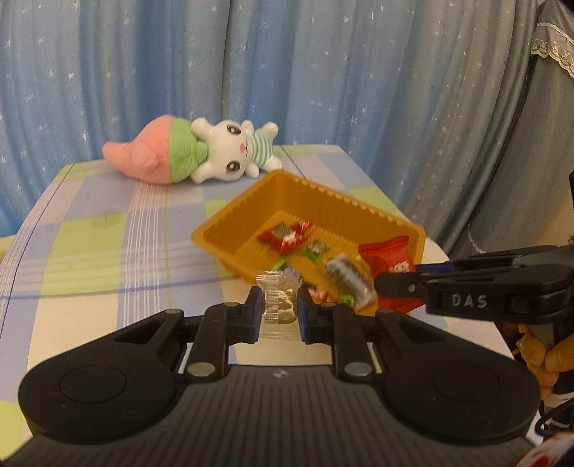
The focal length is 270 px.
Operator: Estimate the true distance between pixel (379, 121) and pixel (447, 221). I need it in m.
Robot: Approximately 0.726 metres
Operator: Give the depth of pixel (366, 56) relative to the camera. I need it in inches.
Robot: Approximately 26.8 inches
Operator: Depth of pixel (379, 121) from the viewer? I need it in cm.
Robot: Approximately 84.4 centimetres
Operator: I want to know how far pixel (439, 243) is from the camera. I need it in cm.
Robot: Approximately 129.8 centimetres
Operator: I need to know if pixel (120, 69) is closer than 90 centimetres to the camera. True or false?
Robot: True
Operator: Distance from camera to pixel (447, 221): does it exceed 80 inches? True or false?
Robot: False
